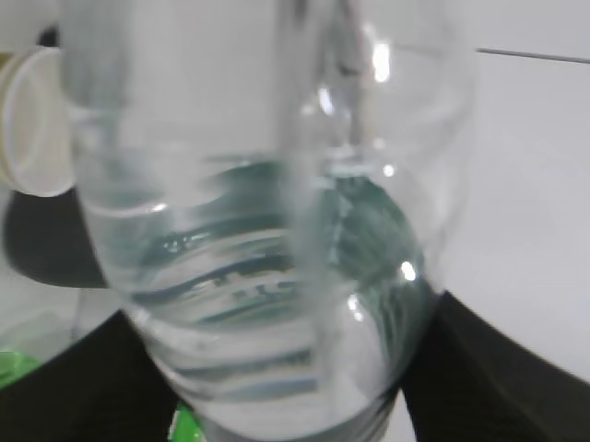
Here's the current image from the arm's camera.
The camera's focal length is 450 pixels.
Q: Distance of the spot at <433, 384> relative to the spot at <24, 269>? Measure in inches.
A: 13.2
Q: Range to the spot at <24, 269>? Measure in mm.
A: 335
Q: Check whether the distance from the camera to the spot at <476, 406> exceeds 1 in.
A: Yes
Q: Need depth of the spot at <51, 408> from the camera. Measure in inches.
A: 2.5
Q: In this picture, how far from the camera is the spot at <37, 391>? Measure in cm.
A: 6.8
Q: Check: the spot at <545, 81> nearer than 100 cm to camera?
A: Yes
